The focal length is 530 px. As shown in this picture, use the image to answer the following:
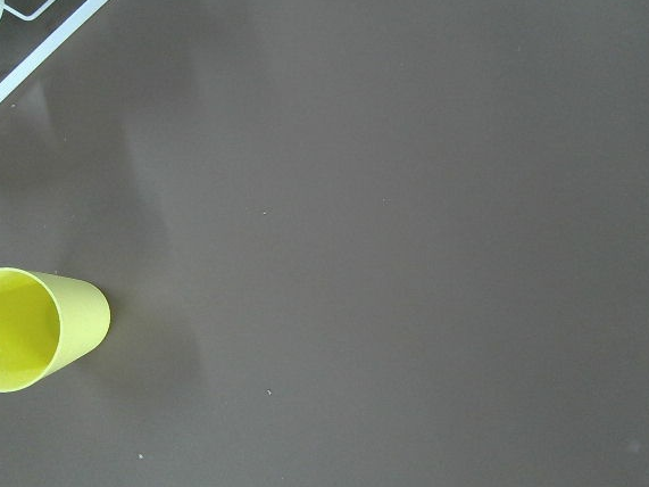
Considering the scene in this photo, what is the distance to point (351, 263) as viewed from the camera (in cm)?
38.9

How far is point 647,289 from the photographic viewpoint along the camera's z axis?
370 millimetres

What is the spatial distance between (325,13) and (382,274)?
0.203 metres

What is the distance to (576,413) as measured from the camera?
37.1cm

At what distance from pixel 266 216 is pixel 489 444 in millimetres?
229

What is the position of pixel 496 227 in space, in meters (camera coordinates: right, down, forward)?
(0.125, -0.012, 0.381)

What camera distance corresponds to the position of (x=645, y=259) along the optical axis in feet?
1.219

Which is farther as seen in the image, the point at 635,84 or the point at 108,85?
the point at 108,85

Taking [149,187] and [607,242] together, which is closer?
[607,242]

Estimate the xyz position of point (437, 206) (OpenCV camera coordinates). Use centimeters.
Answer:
(8.3, -2.7, 38.6)

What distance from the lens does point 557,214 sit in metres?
0.378

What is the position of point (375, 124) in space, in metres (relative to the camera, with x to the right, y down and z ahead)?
(0.038, -0.089, 0.392)

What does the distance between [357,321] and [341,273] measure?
3.7 cm

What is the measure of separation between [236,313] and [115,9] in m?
0.255

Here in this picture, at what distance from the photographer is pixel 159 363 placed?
39.7 centimetres

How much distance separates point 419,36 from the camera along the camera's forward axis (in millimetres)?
393

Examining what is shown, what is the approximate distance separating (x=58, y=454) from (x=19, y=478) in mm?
35

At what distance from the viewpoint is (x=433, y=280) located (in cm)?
38.3

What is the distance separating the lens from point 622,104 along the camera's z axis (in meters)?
0.378

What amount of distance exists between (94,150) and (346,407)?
0.890ft
